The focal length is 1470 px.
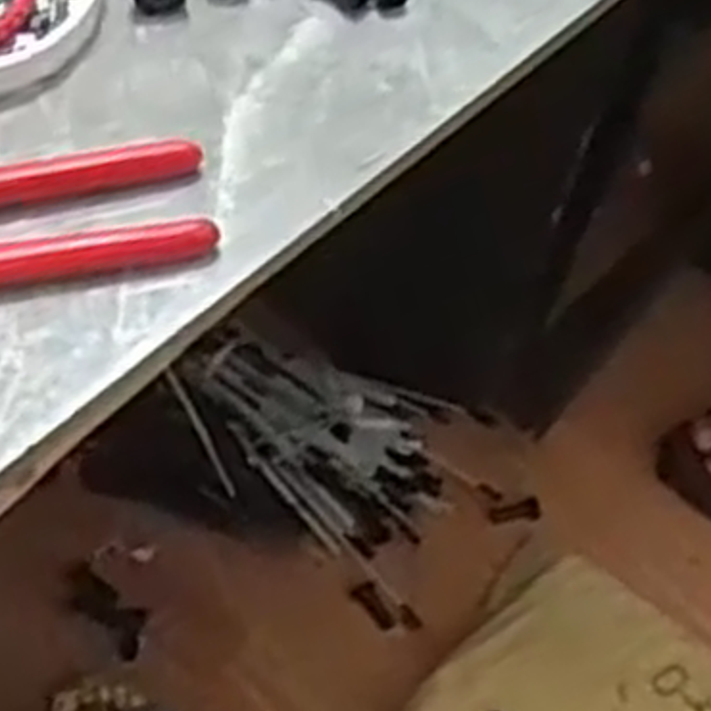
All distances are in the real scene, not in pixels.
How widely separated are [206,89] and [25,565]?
81.8 cm

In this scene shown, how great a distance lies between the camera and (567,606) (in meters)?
1.204

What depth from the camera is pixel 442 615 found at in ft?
3.990

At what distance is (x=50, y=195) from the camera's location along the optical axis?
42.0cm

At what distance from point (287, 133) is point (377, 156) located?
28 mm

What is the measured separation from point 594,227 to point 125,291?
1.799 feet

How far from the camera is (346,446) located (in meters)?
1.196

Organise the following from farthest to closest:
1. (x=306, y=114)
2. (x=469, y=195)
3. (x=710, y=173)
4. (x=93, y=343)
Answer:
(x=710, y=173) → (x=469, y=195) → (x=306, y=114) → (x=93, y=343)

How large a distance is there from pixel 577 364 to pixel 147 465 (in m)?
0.366

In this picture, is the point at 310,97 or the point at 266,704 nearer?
the point at 310,97

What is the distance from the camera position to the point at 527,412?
4.048 ft

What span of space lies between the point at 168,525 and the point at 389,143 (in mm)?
820

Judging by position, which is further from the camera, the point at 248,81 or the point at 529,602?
the point at 529,602

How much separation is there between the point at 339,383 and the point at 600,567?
0.263 m

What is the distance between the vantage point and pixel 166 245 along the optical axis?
409 millimetres

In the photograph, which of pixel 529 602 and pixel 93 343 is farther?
pixel 529 602

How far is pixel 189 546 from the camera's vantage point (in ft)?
3.977

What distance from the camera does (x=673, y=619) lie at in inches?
49.11

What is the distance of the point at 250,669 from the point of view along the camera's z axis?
3.835ft

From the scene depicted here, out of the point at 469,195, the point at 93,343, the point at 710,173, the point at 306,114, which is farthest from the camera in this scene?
the point at 710,173

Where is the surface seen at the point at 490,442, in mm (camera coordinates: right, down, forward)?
(114, 73, 1256)

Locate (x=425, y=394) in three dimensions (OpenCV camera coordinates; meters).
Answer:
(0.059, 0.033, 1.260)

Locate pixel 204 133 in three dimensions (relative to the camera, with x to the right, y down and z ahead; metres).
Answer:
(-0.045, -0.066, 0.434)
